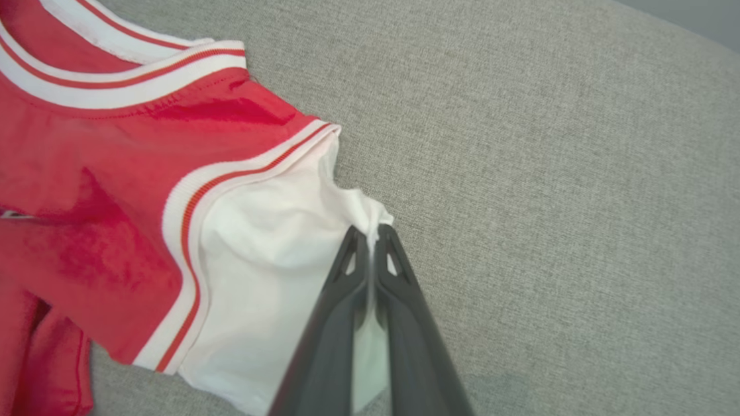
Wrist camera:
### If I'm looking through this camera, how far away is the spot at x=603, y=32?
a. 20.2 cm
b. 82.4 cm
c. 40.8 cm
a

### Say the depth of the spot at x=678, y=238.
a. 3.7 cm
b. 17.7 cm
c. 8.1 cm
b

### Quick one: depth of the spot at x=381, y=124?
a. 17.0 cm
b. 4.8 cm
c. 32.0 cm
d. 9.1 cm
a

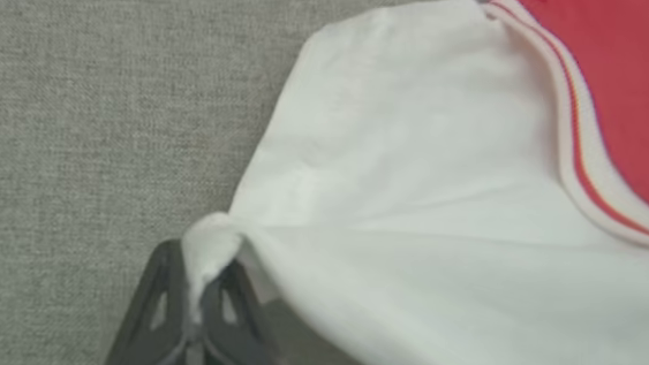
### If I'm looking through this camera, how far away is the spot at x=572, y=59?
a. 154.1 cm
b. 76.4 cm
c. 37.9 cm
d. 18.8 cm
d

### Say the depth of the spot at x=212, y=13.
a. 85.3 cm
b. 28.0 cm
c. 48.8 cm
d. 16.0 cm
d

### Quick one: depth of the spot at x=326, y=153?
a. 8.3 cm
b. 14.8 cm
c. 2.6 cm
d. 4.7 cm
b

